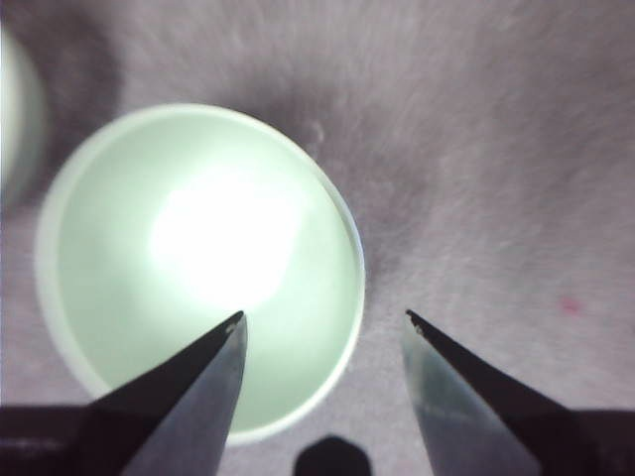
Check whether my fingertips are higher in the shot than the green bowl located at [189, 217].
no
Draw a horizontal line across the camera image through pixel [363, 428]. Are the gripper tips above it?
yes
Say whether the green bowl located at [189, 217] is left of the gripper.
yes
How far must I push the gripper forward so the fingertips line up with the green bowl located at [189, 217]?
around 10.4 cm
